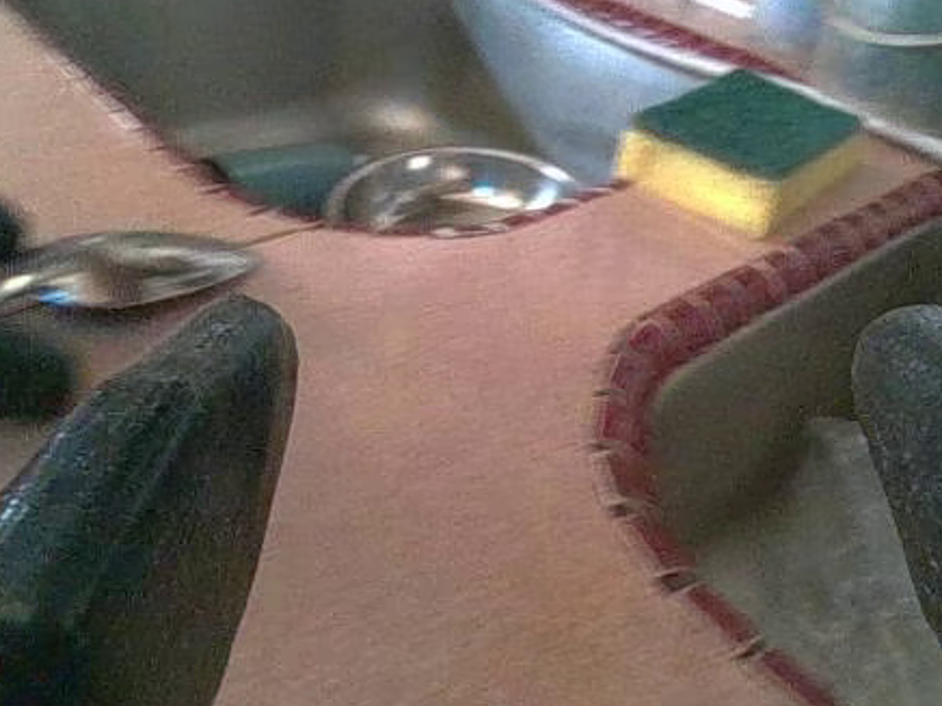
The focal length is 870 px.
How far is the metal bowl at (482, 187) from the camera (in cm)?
47.7
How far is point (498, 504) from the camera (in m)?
0.198
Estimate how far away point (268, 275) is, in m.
0.265
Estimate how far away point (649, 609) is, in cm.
17.8
